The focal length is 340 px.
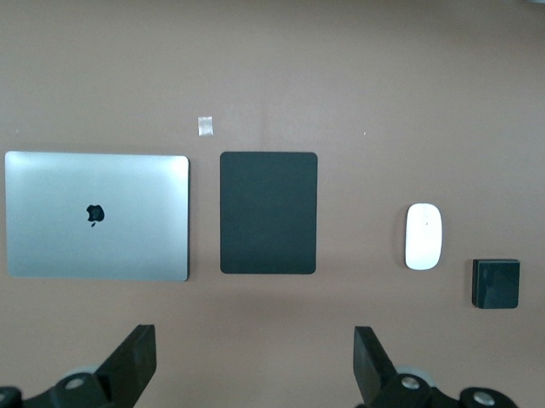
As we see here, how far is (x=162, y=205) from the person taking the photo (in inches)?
22.05

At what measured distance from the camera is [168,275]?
56.9cm

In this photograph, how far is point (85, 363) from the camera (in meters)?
0.59

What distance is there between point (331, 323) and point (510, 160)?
1.359ft

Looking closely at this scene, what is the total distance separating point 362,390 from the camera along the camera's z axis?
131mm

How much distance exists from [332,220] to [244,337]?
10.00 inches

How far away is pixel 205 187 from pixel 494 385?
0.62 meters

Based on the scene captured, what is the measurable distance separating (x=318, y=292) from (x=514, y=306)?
34.0cm

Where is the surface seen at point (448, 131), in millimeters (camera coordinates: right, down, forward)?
(295, -122, 560)

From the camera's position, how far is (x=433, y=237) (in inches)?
21.84

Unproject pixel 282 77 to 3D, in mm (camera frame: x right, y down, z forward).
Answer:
(16, -208, 555)

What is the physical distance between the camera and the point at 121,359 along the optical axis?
0.394ft

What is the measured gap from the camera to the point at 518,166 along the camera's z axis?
1.851 feet

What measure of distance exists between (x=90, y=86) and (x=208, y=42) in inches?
8.16

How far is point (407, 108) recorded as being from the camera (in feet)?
1.83

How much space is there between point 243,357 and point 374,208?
34.3 cm

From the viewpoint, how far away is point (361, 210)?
1.868ft

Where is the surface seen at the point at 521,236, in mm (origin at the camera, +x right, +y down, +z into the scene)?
(432, 56, 572)
